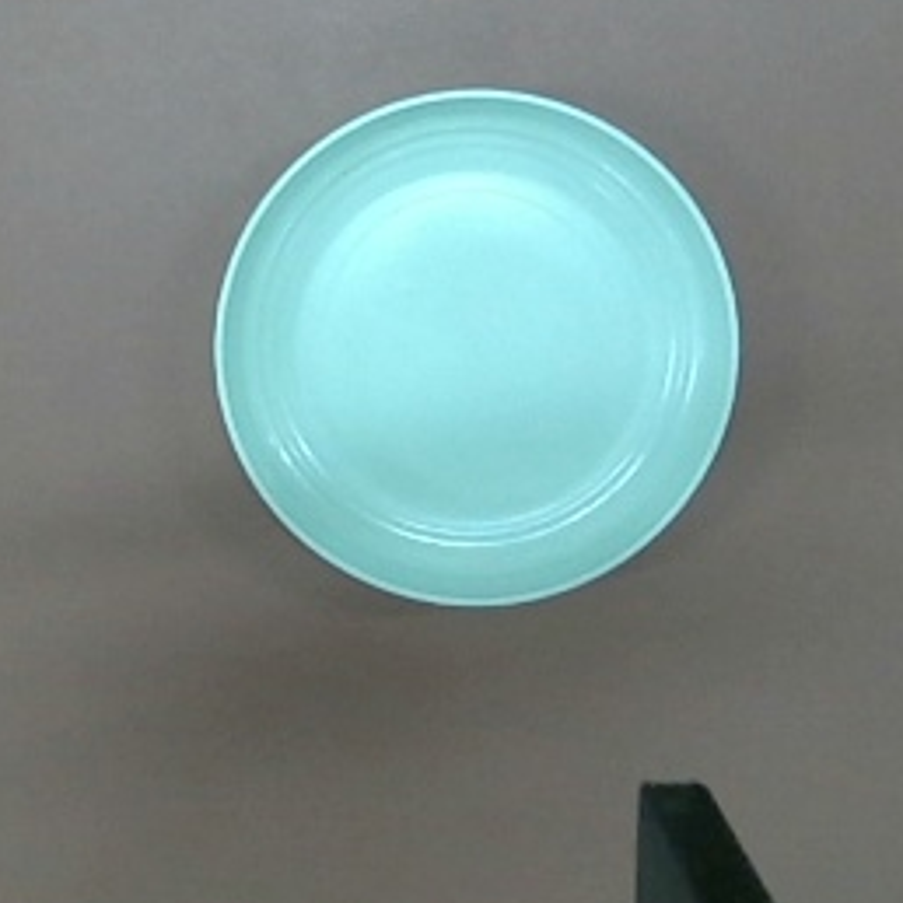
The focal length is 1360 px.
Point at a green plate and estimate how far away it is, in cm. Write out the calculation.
Location: (474, 327)
Edge pixels: (218, 348), (736, 348)
Apparent size = 736 - 218 = 518 px
Physical size ≈ 19.5 cm
Depth = focal length * physical size / apparent size = 1360 * 19.5 / 518 = 51.2 cm
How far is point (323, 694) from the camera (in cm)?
55.5
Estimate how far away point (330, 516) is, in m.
0.529
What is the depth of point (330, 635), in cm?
55.2
